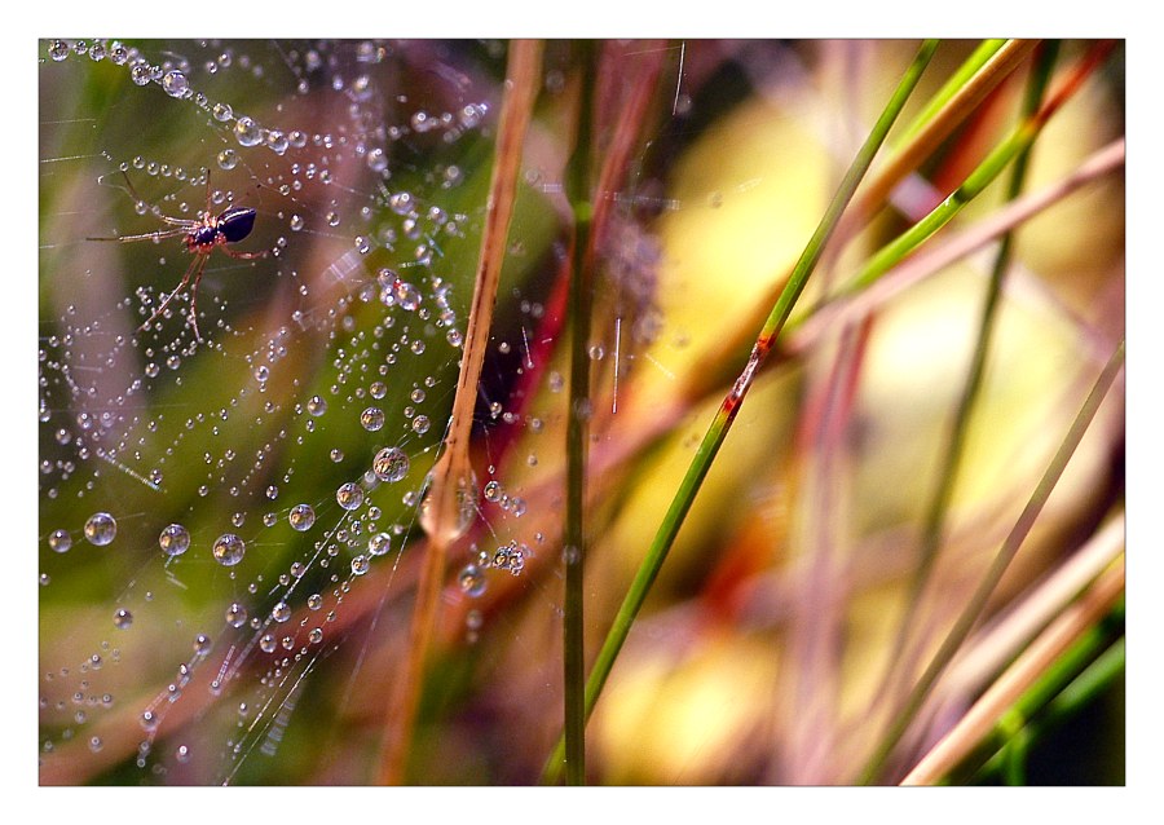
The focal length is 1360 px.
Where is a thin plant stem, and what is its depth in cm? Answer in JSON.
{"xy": [740, 392], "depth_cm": 6.6}
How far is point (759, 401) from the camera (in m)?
0.067
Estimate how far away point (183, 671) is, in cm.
6.6
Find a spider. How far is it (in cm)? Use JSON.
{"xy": [198, 245], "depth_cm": 6.6}
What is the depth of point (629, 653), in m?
0.067
